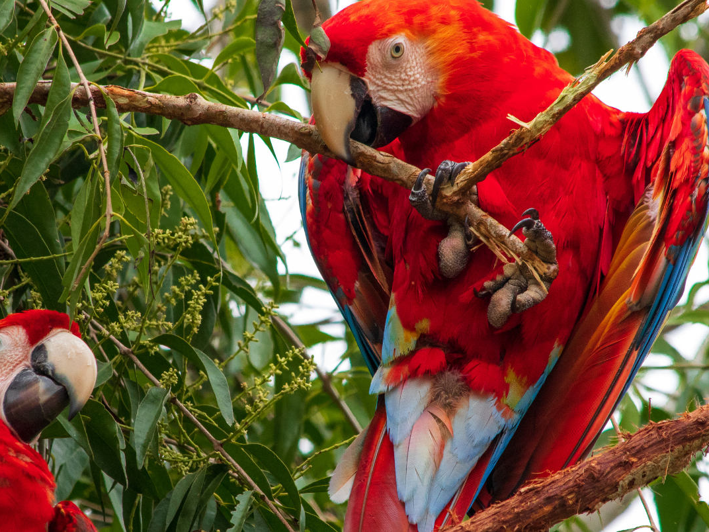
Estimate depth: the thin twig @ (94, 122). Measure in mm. 699
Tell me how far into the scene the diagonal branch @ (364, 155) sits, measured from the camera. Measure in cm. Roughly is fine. 78
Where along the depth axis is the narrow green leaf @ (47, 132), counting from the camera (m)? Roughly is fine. 0.69
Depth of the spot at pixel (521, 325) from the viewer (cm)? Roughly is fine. 90
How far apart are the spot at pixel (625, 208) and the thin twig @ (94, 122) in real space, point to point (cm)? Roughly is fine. 43
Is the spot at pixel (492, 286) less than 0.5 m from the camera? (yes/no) No.
